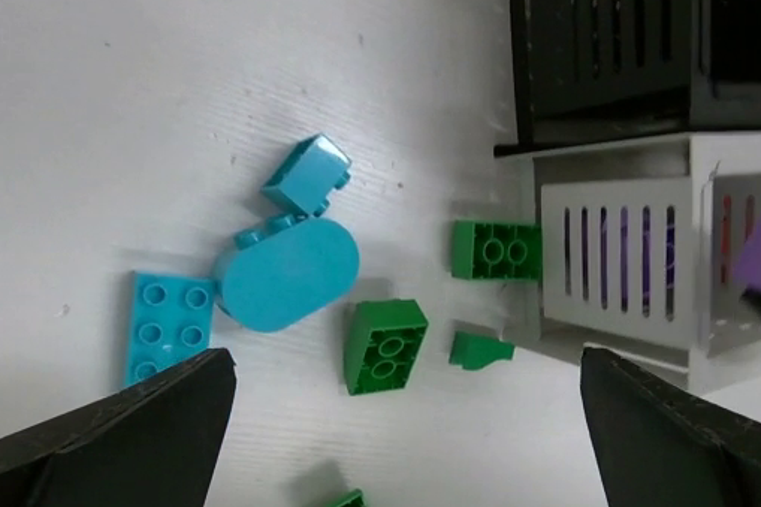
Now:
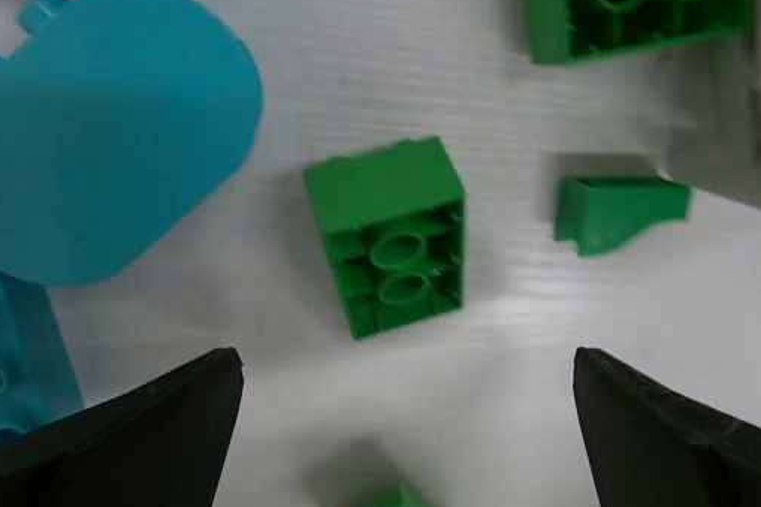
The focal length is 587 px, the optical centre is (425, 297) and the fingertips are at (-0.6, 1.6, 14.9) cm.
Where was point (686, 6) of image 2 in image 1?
[516, 267]
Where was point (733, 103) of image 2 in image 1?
[532, 312]
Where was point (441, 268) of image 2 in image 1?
[404, 361]
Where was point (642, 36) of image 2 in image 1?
[499, 275]
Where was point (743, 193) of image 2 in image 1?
[538, 350]
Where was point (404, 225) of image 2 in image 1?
[398, 334]
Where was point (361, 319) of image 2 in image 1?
[359, 383]
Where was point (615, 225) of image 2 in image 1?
[480, 357]
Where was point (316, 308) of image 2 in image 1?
[332, 376]
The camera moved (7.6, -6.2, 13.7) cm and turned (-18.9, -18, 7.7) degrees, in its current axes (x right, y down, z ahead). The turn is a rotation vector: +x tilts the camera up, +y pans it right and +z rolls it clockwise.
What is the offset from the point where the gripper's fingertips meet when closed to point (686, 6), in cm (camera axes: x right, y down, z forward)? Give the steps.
Same point in image 1: (516, 267)
Lens distortion: small
With the camera's turn undone = (516, 267) rotated by (18.9, 18, -7.7) degrees = (719, 16)
Parallax in x = 719 - 686 = 33 px
Pixels from centre = 719 - 425 = 294 px
Depth = (focal length * move right - pixels from centre * move ahead) / parallax = (587 * 7.6 - 294 * 13.7) / 33 = (4461.2 - 4027.8) / 33 = 433.4 / 33 = 13.1 cm
Right of the camera = (x - centre x) * depth / focal length = (686 - 425) * 13.1 / 587 = 5.8 cm
Down from the camera = (y - centre y) * depth / focal length = (6 - 297) * 13.1 / 587 = -6.5 cm
Offset = (right, down, depth) - fingertips = (5.8, -6.5, 13.1) - (-0.6, 1.6, 14.9) = (6.4, -8.1, -1.8) cm
Would closing now pinch that exact spot? no
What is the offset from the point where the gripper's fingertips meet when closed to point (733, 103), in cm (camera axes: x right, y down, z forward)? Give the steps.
Same point in image 1: (532, 312)
Lens distortion: small, but there's too little parallax to triangulate reliably
Depth: about 16.0 cm
Right of the camera = (x - centre x) * depth / focal length = (733 - 425) * 16.0 / 587 = 8.4 cm
Down from the camera = (y - centre y) * depth / focal length = (103 - 297) * 16.0 / 587 = -5.3 cm
Offset = (right, down, depth) - fingertips = (8.4, -5.3, 16.0) - (-0.6, 1.6, 14.9) = (9.0, -6.9, 1.1) cm
Would closing now pinch that exact spot? no
